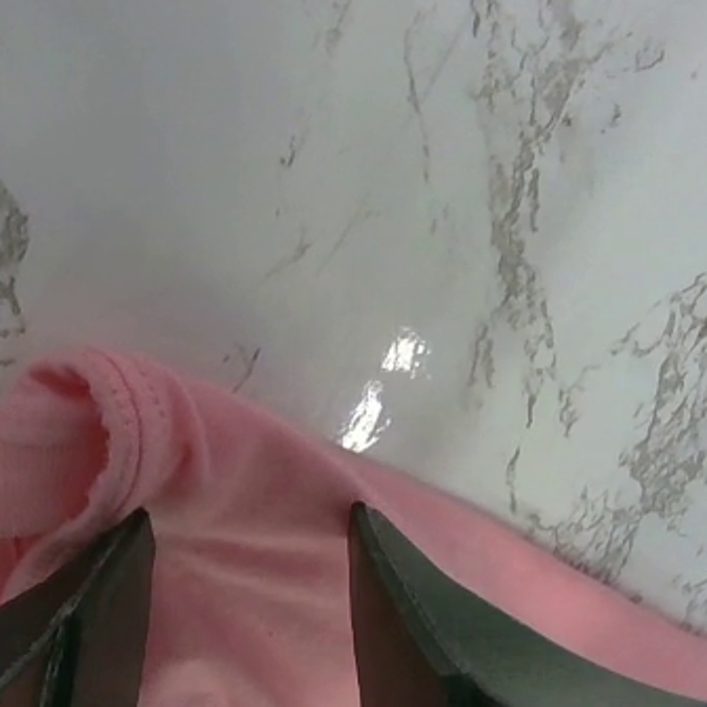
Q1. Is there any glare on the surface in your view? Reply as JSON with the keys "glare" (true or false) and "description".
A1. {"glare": true, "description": "bright white reflections on the glossy marbled surface"}

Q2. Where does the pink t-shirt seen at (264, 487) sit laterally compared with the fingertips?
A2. Best guess: 0.3 cm right.

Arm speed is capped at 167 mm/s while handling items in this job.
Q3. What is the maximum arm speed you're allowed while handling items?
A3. 167 mm/s

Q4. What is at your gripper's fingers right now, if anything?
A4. Pink fabric, possibly a garment

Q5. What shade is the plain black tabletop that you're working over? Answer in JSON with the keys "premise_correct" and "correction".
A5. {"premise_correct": false, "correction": "The surface isn't plain black; it is white with grey marble-like veining."}

